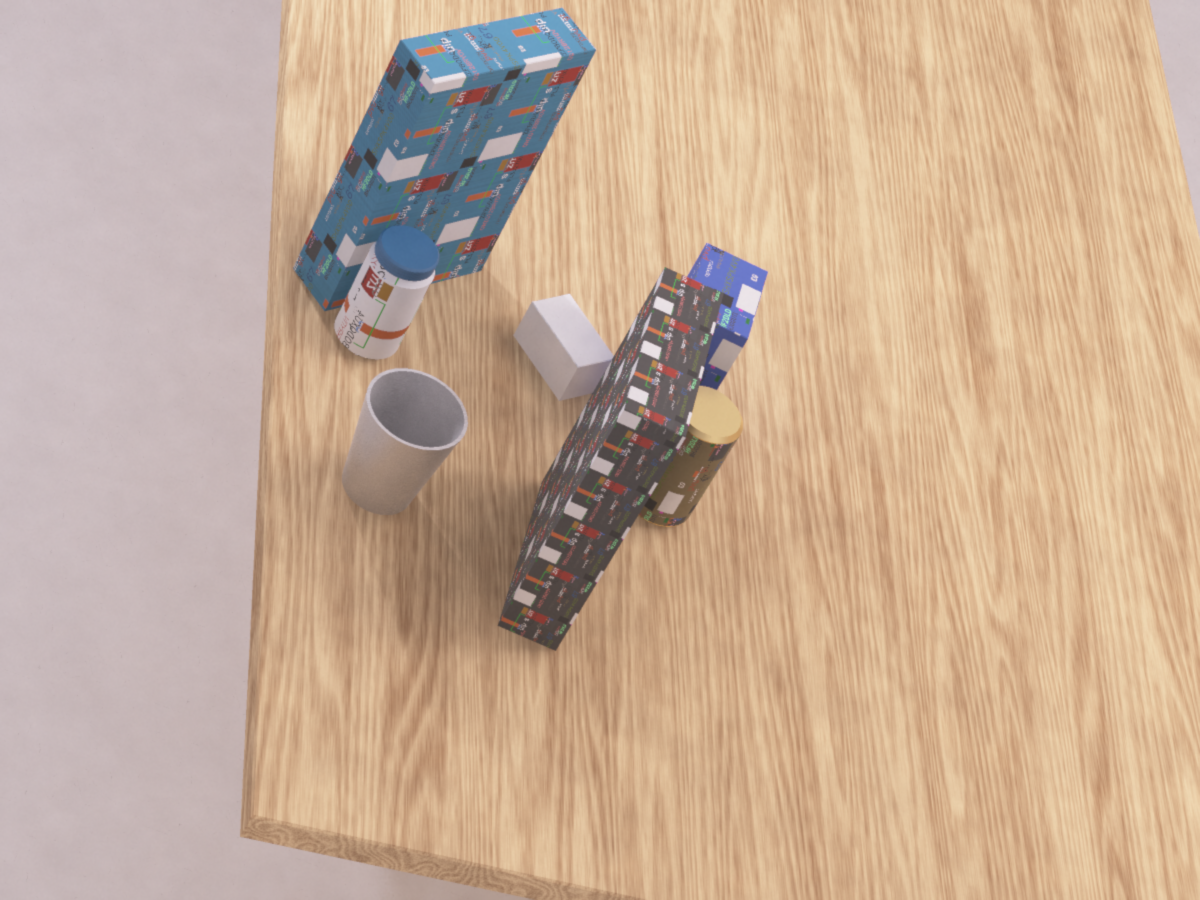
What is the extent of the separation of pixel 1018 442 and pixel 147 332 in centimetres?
112.7

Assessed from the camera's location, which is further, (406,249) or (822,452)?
(822,452)

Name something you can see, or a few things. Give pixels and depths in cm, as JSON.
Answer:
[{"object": "cup", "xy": [401, 439], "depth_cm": 289.5}]

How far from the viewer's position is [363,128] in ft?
9.87

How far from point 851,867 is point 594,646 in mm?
284

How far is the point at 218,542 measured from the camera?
3837 mm

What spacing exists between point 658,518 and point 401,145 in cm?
40.1

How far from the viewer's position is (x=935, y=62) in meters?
3.72

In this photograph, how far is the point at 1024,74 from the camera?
377.3 cm

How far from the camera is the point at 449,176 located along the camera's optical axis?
10.026 feet

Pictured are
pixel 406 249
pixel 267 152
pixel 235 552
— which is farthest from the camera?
pixel 267 152

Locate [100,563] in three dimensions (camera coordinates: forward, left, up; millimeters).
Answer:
(3752, 533, -121)

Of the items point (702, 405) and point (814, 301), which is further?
point (814, 301)

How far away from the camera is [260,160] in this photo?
4273 millimetres

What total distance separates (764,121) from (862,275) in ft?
0.69

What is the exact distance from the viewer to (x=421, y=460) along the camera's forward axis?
9.552 feet

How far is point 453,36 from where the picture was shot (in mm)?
2971

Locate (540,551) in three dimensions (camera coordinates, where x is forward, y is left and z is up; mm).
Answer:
(2877, 49, -83)
